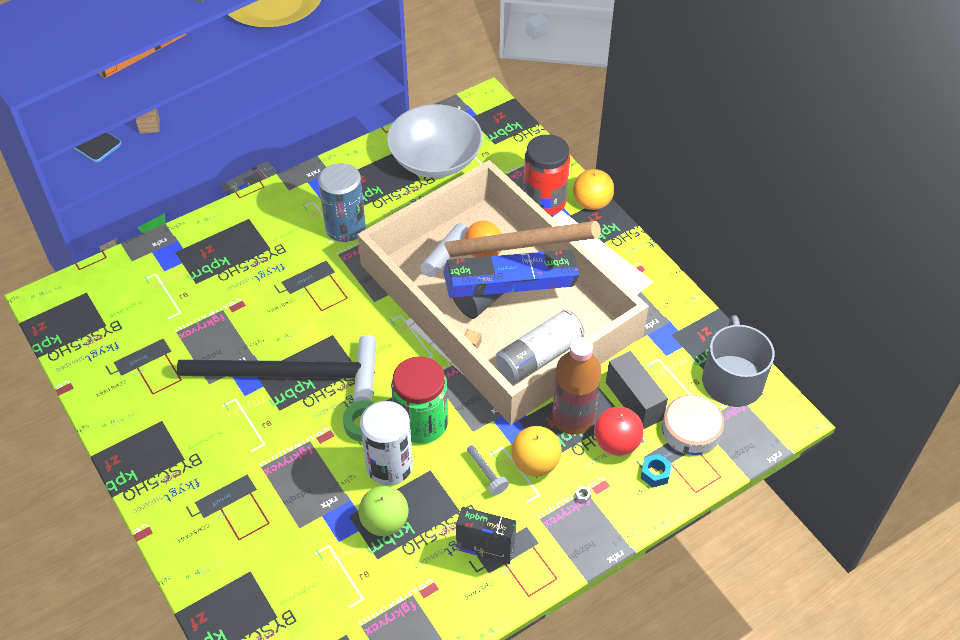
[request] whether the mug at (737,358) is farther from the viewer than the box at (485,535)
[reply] Yes.
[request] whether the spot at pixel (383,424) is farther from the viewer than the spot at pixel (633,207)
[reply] No.
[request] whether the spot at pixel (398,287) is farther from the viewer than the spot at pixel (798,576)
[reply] No.
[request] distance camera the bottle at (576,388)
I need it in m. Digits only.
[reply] 1.66
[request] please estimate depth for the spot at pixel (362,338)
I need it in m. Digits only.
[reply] 1.83
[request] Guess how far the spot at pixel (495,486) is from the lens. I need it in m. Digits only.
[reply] 1.68
